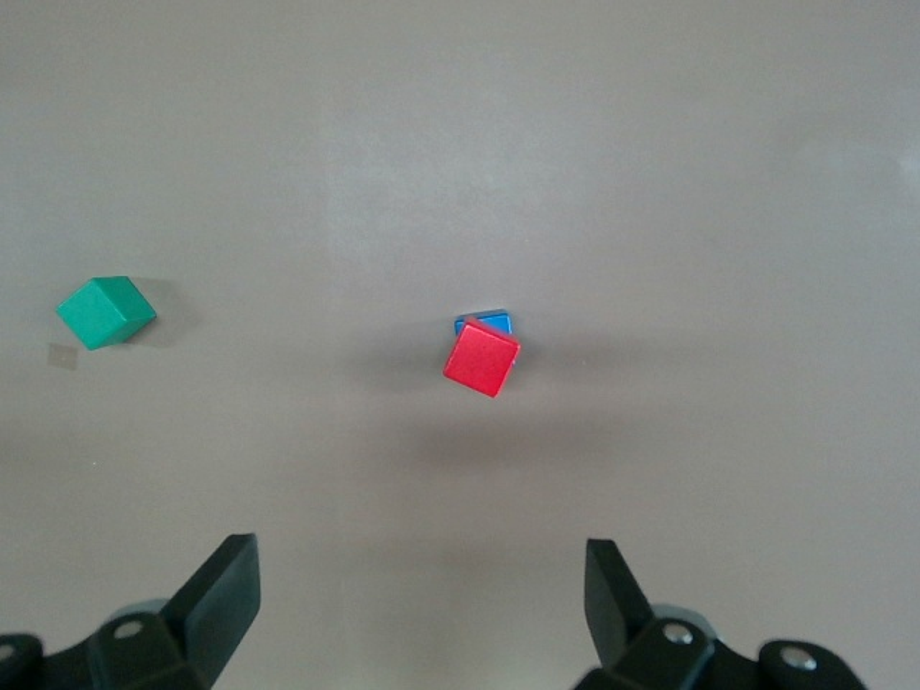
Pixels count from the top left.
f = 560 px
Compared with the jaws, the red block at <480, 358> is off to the right.
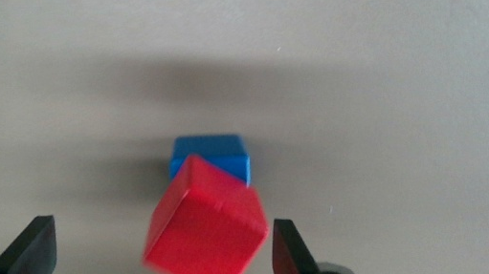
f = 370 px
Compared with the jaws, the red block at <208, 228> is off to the right.
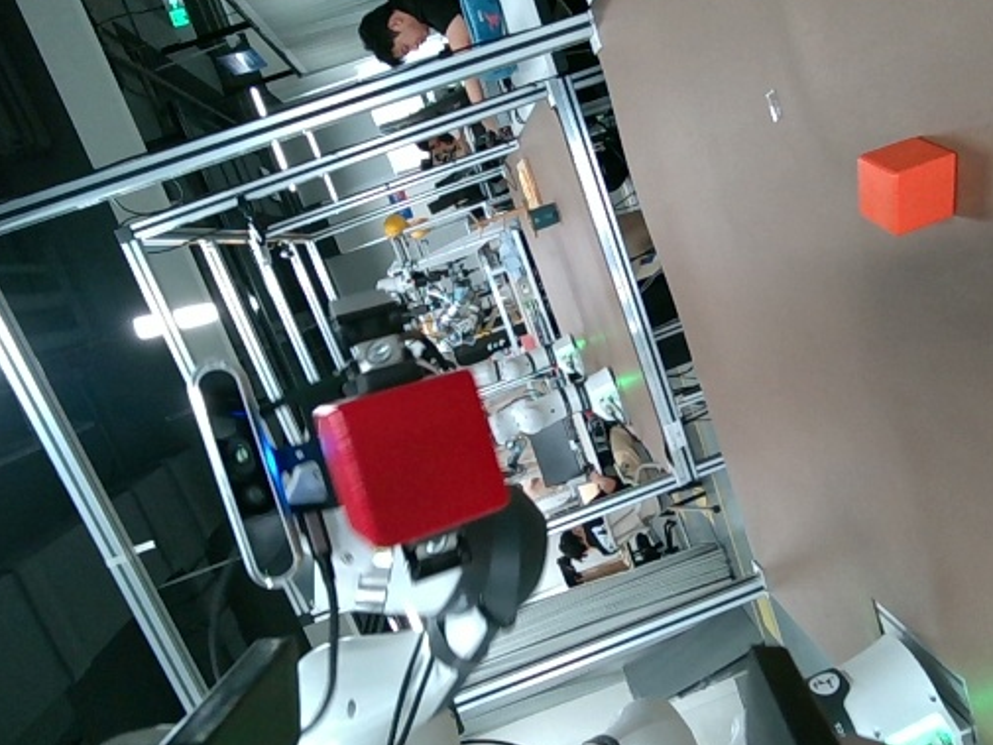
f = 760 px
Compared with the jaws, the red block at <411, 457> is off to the left.
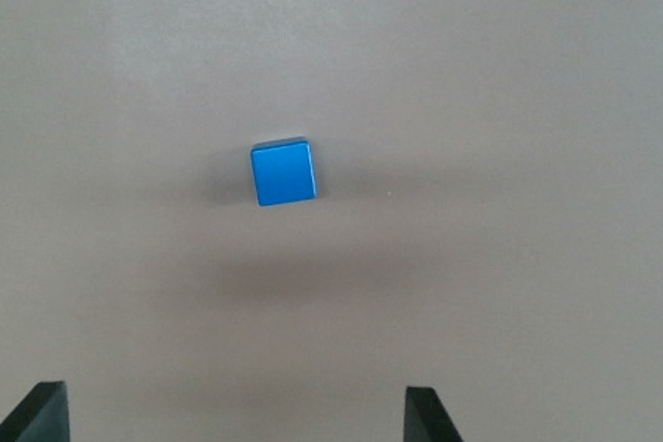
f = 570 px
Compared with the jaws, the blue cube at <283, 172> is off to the right.
